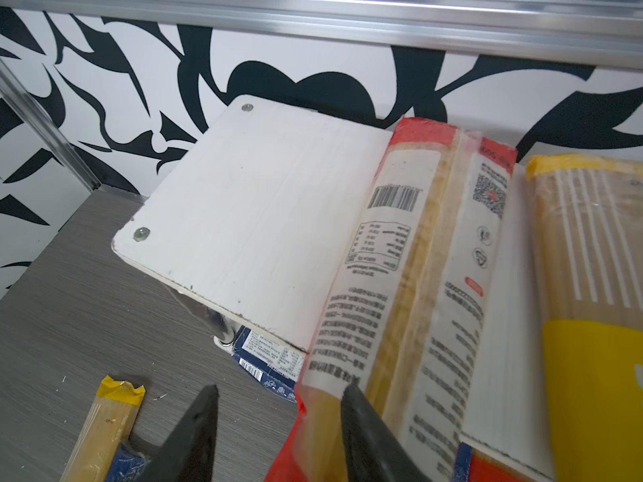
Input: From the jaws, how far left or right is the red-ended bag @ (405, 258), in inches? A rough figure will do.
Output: Right 3 in
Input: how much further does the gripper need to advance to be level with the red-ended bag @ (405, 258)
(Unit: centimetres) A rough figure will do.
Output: 6 cm
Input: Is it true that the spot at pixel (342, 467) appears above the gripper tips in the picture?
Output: No
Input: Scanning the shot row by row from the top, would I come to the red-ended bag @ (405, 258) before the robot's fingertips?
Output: Yes
